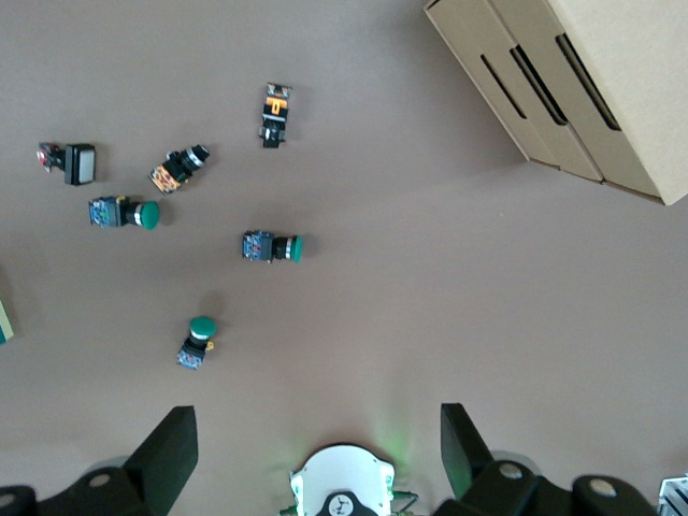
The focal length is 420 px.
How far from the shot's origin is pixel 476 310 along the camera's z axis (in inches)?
25.64

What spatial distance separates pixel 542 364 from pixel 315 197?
47.3 centimetres

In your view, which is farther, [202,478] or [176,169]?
[202,478]

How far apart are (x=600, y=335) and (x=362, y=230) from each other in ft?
1.443

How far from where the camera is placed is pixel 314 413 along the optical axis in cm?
70.8

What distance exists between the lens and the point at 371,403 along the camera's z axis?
707 millimetres

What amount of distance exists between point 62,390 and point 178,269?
299 millimetres

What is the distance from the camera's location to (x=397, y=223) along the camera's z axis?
0.591 m

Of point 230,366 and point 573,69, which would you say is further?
point 230,366

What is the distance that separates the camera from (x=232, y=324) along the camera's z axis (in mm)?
636

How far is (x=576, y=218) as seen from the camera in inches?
23.78

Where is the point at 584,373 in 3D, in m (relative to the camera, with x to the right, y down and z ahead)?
(0.408, 0.196, 0.708)

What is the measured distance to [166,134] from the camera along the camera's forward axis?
1.740ft

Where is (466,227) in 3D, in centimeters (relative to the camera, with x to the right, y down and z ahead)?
(17.2, -4.7, 60.0)

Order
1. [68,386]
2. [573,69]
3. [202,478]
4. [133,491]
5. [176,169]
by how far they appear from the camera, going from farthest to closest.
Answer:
[202,478]
[68,386]
[176,169]
[573,69]
[133,491]

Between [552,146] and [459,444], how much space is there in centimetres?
42.7

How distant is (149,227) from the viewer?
1.793 feet

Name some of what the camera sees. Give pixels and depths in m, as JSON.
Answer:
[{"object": "cardboard box", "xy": [581, 86], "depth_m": 0.318}, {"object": "small red cap", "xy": [71, 161], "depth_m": 0.505}]
